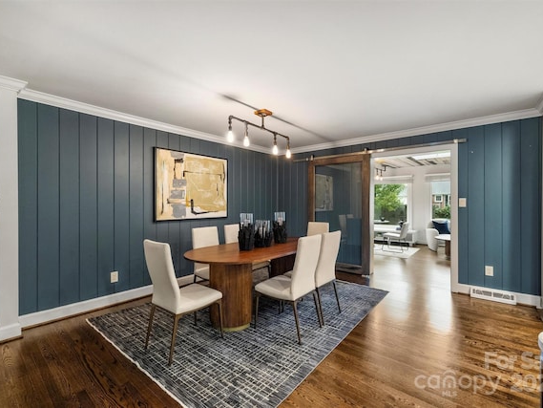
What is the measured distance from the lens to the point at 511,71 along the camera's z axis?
87.0 inches

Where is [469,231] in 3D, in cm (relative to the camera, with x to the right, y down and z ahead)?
(283, 40, 359)

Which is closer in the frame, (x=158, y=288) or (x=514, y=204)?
(x=158, y=288)

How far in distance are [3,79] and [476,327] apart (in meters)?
5.24

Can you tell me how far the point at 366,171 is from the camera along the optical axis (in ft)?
14.8

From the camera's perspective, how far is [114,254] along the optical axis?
11.0 ft

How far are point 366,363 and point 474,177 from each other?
3058mm

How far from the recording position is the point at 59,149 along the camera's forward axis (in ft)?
9.61

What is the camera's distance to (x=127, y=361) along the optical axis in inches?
84.1

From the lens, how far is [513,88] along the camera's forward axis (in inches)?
100

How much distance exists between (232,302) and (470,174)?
144 inches

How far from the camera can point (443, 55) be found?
1977 millimetres

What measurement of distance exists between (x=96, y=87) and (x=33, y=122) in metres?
0.85

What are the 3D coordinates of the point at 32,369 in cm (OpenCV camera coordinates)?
(-189, 131, 207)

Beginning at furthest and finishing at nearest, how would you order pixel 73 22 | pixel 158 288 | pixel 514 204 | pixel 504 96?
pixel 514 204 > pixel 504 96 > pixel 158 288 > pixel 73 22

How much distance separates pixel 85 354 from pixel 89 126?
2.48 meters

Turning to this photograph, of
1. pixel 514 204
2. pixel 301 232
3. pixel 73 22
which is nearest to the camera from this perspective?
pixel 73 22

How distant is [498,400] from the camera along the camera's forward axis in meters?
1.65

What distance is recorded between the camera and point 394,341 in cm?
238

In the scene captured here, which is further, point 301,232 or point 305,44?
point 301,232

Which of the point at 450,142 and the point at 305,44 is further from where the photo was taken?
the point at 450,142

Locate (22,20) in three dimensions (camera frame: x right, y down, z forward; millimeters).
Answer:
(-1569, -1155, 1655)

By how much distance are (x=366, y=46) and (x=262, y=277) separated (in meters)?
3.64
